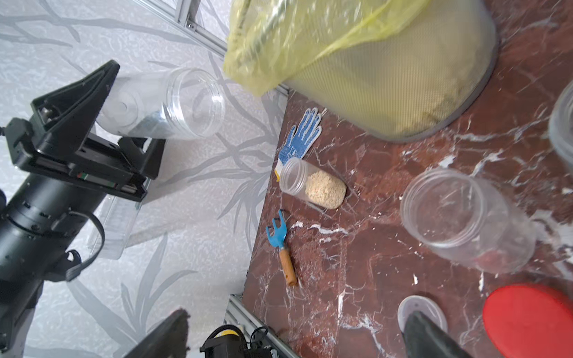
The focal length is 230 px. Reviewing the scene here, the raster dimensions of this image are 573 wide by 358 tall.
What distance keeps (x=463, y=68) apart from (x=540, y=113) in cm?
9.2

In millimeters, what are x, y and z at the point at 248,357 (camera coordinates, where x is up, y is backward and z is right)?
(-316, -436, -73)

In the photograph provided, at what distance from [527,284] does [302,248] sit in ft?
1.245

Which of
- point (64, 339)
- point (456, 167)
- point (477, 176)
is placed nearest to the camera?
point (477, 176)

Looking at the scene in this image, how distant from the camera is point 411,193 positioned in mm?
219

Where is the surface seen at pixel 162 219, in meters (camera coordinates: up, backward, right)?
(-0.111, -0.692, -0.361)

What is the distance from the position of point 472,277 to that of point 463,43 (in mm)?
250

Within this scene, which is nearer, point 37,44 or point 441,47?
point 441,47

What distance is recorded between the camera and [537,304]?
0.622ft

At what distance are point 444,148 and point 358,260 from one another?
210 mm

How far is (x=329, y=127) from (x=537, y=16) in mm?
368

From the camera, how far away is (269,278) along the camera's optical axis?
60.4 centimetres

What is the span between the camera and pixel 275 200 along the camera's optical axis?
2.305 ft

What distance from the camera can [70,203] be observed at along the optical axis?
0.216 metres

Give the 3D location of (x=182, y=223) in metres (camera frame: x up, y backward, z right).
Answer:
(-0.126, -0.718, -0.317)

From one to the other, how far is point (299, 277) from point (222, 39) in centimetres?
73.0

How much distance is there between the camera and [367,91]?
11.19 inches

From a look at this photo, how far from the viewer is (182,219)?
0.719 metres

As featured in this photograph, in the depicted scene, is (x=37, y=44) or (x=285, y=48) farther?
(x=37, y=44)

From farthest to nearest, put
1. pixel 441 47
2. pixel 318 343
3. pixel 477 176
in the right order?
pixel 318 343, pixel 477 176, pixel 441 47

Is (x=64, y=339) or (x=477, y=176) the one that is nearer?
(x=477, y=176)

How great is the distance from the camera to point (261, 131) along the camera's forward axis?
880 millimetres

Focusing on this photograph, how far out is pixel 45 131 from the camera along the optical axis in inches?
7.30
